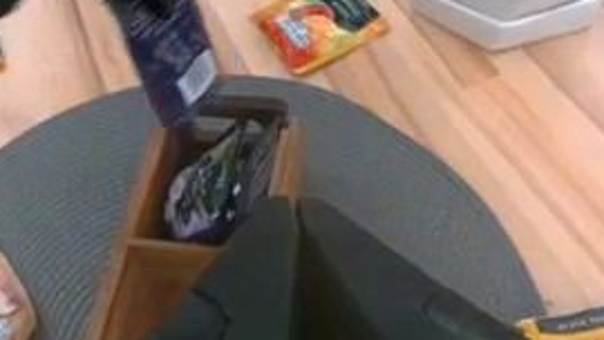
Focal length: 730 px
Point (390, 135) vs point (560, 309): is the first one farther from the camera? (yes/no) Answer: yes
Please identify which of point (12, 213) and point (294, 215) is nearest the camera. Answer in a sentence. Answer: Point (294, 215) is nearer the lens.
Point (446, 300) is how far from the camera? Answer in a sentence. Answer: It's roughly 75 millimeters from the lens.
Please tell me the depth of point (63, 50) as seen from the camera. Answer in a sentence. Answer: I'd say 508 millimeters.
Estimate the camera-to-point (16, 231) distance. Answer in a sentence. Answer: The camera is 419 millimeters from point (16, 231).
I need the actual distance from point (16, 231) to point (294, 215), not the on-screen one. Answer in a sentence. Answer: I'd say 365 millimeters.
